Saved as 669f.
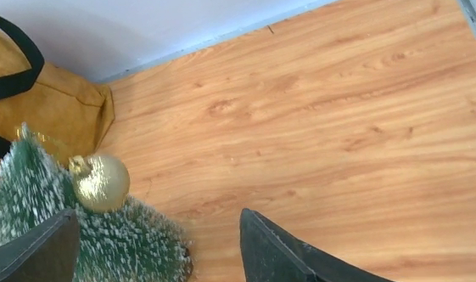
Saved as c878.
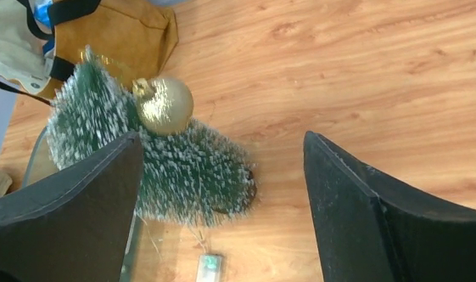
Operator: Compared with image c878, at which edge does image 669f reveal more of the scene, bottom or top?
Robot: top
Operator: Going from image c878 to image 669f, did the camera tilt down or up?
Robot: up
